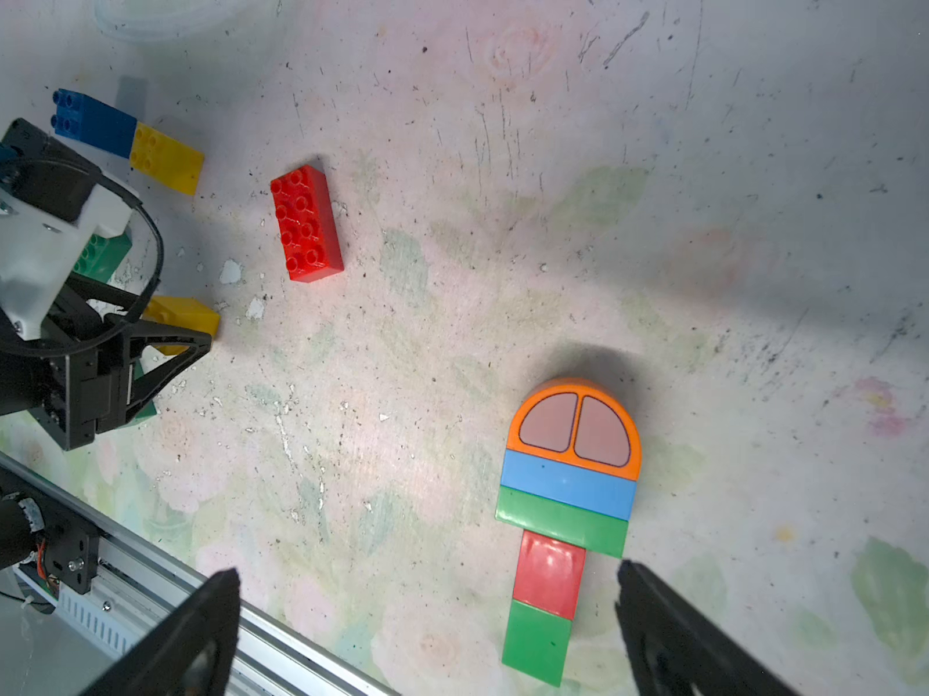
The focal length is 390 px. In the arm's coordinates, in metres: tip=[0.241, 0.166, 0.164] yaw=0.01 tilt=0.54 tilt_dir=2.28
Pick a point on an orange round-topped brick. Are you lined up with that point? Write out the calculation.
Orange round-topped brick: at (571, 426)
Spot straight below the gripper: (503, 448)
Gap right in the picture ≈ 0.032 m
Gap up in the picture ≈ 0.014 m
Picture right, in the arm's axes = (cos(yaw), sin(yaw)) = (cos(0.01), sin(0.01)) = (1.000, 0.010)
Picture up, in the arm's axes = (-sin(yaw), cos(yaw)) = (-0.010, 1.000)
Move = gap right * picture right + gap up * picture up = 0.032 * (1.000, 0.010) + 0.014 * (-0.010, 1.000) = (0.032, 0.014) m
Target = tip + move = (0.241, 0.166) + (0.032, 0.014) = (0.273, 0.180) m
Length of the move = sqrt(0.032^2 + 0.014^2) = 0.035 m
Lined up (within 0.02 m)? 0.035 >= 0.02, so no
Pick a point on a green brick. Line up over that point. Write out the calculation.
Green brick: at (582, 528)
Spot straight below the gripper: (503, 448)
Gap right in the picture ≈ 0.039 m
Gap up in the picture ≈ -0.033 m
Picture right, in the arm's axes = (cos(yaw), sin(yaw)) = (cos(0.01), sin(0.01)) = (1.000, 0.010)
Picture up, in the arm's axes = (-sin(yaw), cos(yaw)) = (-0.010, 1.000)
Move = gap right * picture right + gap up * picture up = 0.039 * (1.000, 0.010) + (-0.033) * (-0.010, 1.000) = (0.039, -0.033) m
Target = tip + move = (0.241, 0.166) + (0.039, -0.033) = (0.280, 0.133) m
Length of the move = sqrt(0.039^2 + (-0.033)^2) = 0.051 m
Already lined up (within 0.02 m)? 0.051 >= 0.02, so no
